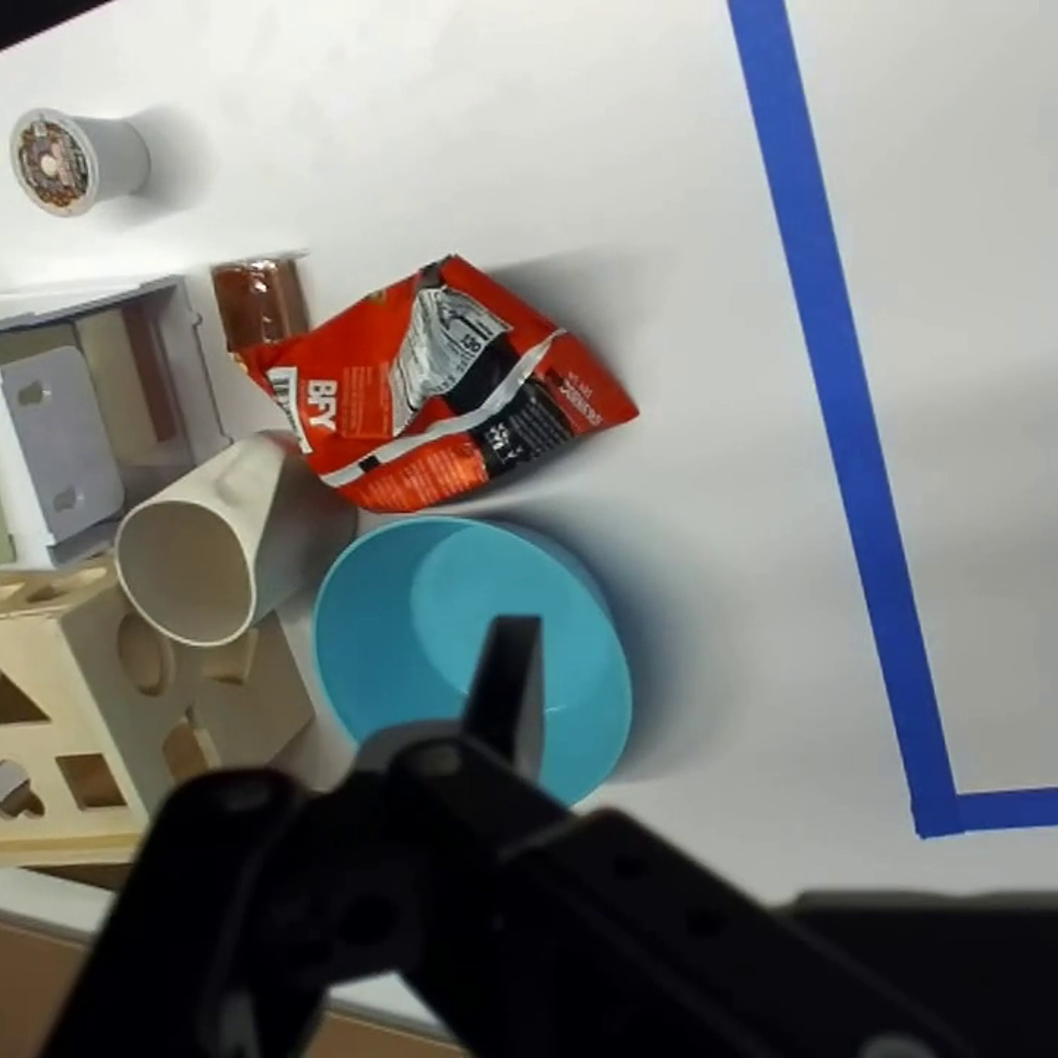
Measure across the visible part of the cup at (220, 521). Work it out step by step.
Real size ≈ 7.6 cm
Edge pixels: (188, 473), (277, 606)
Size in the image = √((277 − 188)² + (606 − 473)²) = 160 px
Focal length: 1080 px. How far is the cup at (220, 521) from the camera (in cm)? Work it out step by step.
Depth = focal length × real size ÷ size in the image = 1080 × 7.6 ÷ 160 = 51.3 cm
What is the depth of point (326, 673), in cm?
58.2
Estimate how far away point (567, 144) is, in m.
0.50
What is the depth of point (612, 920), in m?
0.09
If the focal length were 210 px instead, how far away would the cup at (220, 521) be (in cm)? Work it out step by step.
Depth = focal length × real size ÷ size in the image = 210 × 7.6 ÷ 160 = 10.0 cm
